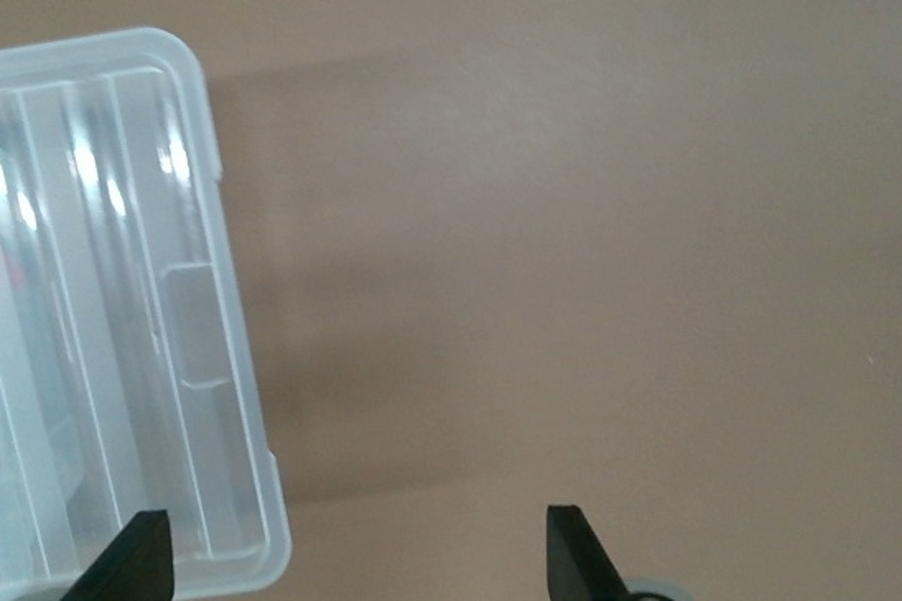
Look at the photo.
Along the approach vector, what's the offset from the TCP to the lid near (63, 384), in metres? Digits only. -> 0.321
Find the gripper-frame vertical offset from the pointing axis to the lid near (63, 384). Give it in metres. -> down by 0.052
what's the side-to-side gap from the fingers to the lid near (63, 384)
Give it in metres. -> left by 0.247
